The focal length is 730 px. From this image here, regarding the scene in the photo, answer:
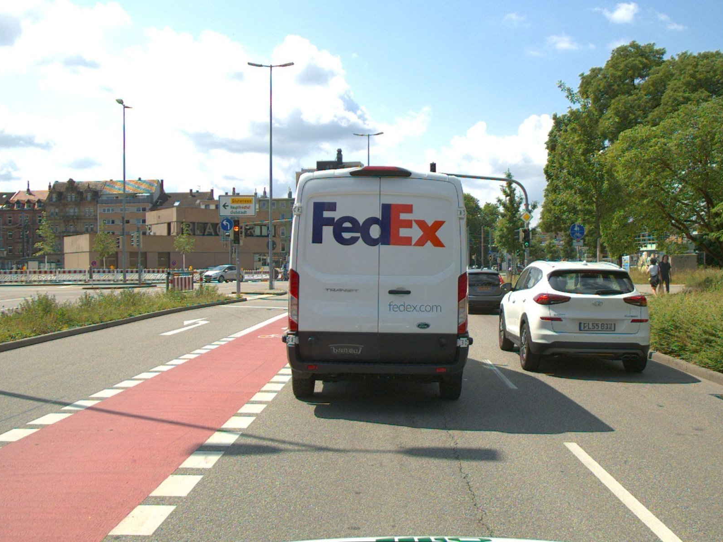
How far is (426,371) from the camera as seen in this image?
24.5 ft

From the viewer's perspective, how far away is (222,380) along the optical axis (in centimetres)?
980

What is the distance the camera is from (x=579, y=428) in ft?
23.2

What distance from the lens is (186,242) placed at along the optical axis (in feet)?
242

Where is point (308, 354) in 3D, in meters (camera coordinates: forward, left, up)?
(7.58, 0.55, -0.83)

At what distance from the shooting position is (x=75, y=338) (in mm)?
14663

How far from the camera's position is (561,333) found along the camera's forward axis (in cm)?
1040

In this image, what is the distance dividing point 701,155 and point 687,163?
3.27m

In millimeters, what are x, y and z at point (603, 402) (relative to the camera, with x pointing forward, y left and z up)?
(8407, -2831, -1463)

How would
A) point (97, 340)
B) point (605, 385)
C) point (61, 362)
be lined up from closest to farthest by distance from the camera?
point (605, 385) < point (61, 362) < point (97, 340)

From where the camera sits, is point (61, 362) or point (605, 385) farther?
point (61, 362)

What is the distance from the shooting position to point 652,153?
1156 inches

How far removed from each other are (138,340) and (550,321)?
8.19 meters

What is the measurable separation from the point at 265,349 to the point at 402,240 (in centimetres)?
636

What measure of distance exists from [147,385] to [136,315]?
10334 mm

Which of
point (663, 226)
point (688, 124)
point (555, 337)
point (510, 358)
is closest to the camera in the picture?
point (555, 337)

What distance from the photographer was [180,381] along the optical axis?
9.71m

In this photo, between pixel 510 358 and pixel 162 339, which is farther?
pixel 162 339

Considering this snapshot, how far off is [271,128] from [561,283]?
3360cm

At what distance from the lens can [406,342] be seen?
24.6ft

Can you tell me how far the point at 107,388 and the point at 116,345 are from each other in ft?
15.8

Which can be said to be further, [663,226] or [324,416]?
[663,226]

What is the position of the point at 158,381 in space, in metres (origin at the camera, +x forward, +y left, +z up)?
(9.54, 2.61, -1.36)
